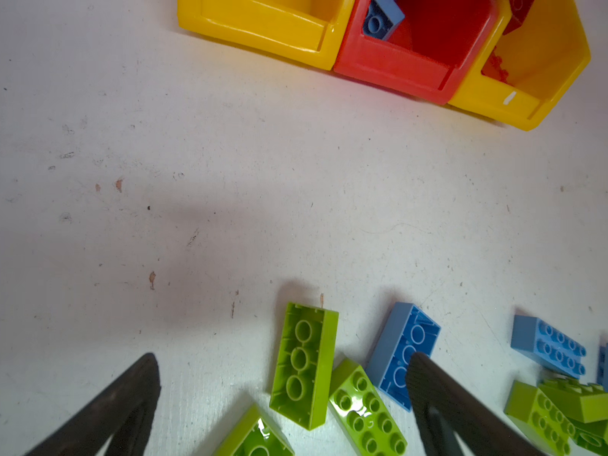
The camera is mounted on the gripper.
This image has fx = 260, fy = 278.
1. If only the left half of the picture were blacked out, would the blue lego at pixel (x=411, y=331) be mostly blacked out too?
no
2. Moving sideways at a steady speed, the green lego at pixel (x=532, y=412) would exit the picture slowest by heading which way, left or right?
left
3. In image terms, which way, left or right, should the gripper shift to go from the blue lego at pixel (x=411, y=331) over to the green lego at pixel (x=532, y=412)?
right
